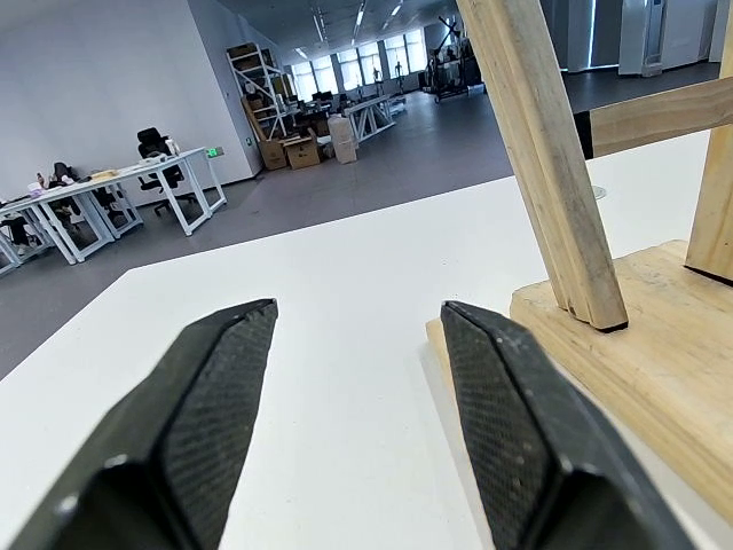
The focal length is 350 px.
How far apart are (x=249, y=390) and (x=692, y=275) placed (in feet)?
0.935

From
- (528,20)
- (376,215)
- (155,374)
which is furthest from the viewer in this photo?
(376,215)

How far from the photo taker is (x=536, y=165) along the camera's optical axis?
0.615ft

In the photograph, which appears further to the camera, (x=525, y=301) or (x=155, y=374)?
(x=525, y=301)

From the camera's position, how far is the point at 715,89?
179 millimetres

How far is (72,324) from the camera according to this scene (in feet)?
1.597

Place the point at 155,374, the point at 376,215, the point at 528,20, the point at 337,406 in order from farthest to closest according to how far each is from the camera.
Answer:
the point at 376,215 → the point at 337,406 → the point at 528,20 → the point at 155,374

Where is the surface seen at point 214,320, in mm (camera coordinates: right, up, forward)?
(-32, -6, 74)

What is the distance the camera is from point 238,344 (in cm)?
7.5

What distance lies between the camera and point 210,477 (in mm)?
64

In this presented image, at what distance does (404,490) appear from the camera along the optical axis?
7.18 inches

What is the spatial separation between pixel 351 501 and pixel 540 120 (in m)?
0.220

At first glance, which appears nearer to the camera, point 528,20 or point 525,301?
point 528,20

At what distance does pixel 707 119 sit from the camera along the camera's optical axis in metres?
0.185

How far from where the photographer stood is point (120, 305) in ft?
1.652

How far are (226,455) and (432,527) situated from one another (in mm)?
139

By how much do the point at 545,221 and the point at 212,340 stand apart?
0.632ft

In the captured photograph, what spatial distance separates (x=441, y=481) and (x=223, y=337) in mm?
161

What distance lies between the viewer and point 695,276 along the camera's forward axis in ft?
0.740

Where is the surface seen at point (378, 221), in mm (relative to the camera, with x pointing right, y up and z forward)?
(20, 113, 545)

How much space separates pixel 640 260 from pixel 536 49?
0.175 metres

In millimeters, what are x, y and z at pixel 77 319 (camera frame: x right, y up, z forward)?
(-414, -37, 499)

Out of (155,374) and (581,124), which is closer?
(155,374)
